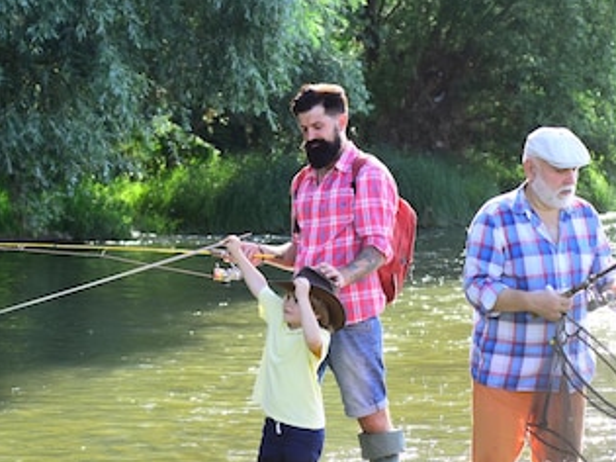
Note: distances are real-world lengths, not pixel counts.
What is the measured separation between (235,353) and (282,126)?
17174mm

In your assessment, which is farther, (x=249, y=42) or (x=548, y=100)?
(x=548, y=100)

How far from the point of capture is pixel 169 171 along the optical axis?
31363 millimetres

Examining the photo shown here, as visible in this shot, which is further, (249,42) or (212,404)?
(249,42)

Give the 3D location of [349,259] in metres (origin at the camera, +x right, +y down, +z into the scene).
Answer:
(0.17, 0.12, 8.08)

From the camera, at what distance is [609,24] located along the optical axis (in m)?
34.6

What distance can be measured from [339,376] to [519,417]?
1.12 metres

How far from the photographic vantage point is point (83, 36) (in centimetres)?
1950

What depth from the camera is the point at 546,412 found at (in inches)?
286

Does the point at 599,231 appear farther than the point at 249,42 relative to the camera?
No

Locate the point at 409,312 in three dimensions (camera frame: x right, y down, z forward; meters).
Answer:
(0.92, 0.74, 17.82)

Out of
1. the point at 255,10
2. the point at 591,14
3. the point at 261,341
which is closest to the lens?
the point at 261,341

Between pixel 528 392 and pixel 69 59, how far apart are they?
13.7 m

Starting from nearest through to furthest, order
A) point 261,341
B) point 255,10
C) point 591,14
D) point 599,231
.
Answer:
point 599,231 → point 261,341 → point 255,10 → point 591,14

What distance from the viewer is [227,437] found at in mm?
10924

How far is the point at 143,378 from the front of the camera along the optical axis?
44.3 ft

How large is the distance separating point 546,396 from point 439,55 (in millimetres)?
30268

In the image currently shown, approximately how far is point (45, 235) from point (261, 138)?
6.98 metres

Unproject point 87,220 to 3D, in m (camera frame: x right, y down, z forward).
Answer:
(-3.09, -0.15, 27.45)

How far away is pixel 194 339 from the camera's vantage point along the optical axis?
15.9 m

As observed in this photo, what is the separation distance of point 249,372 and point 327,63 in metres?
15.8

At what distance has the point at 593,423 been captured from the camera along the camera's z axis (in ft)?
37.5

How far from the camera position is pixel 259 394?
320 inches
